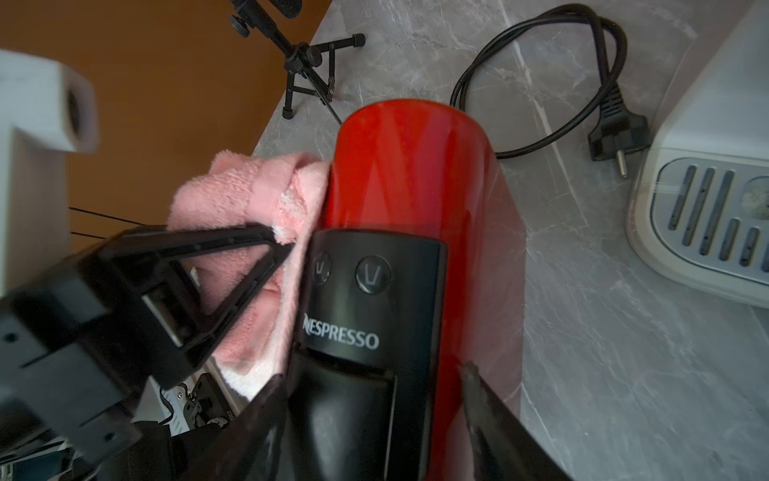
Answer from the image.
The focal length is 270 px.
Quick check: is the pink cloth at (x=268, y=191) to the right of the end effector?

nope

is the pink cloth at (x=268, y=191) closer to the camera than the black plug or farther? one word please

closer

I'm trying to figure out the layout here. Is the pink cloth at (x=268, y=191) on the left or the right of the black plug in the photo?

left

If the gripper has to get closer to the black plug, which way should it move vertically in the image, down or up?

up

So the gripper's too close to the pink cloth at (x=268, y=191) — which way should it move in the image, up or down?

down

